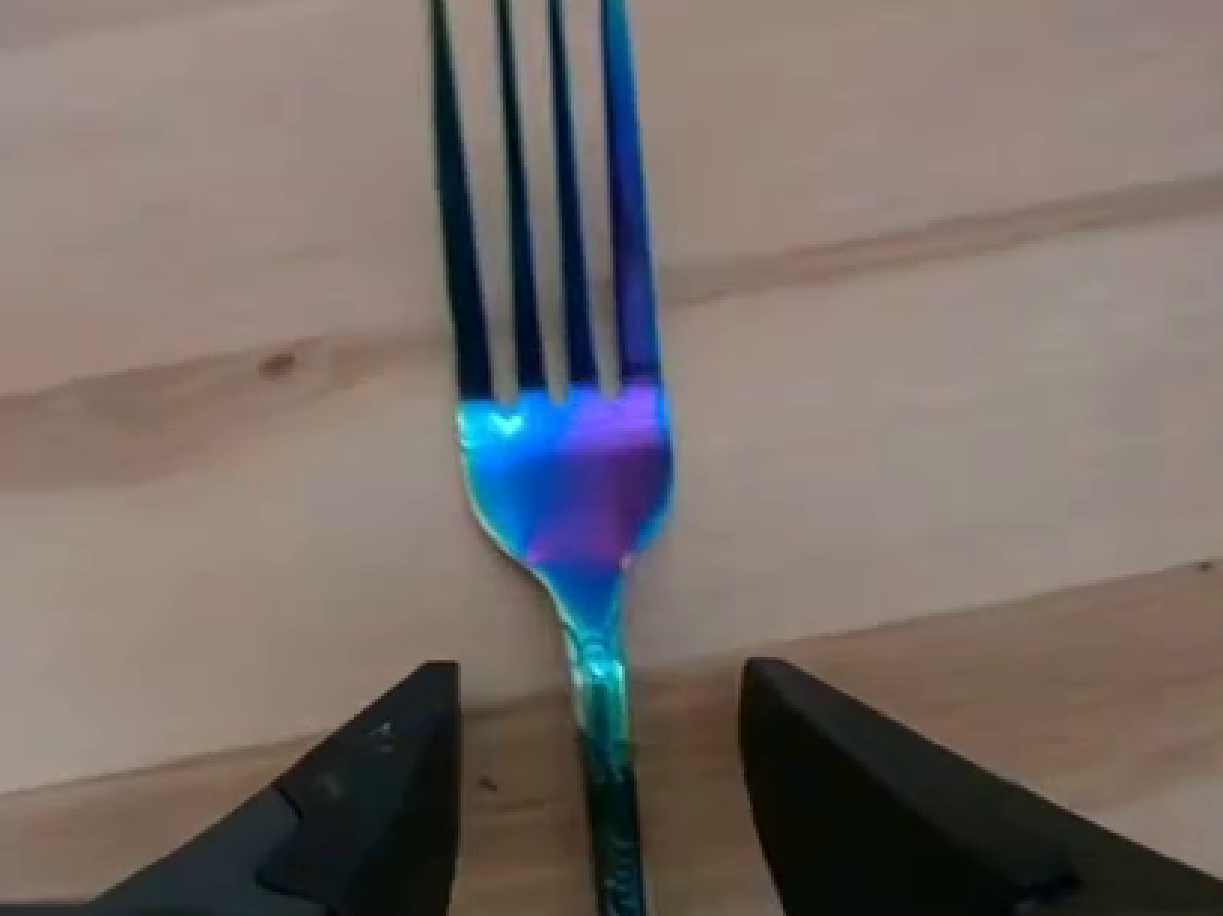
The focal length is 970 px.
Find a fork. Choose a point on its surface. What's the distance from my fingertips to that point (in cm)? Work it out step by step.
Where the fingertips would meet: at (595, 713), depth ≈ 11.0 cm
Fork: at (566, 444), depth ≈ 11.7 cm
Ahead = object depth - fingertip depth = 11.7 - 11.0 = 0.7 cm
Right of the fingertips ≈ -0.3 cm
Down from the fingertips ≈ -3.1 cm
Distance = sqrt(ahead^2 + right^2 + down^2) = sqrt(0.7^2 + (-0.3)^2 + (-3.1)^2) = 3.2 cm
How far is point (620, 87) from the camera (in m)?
0.121
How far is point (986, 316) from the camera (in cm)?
12.0
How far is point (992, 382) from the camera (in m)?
0.120
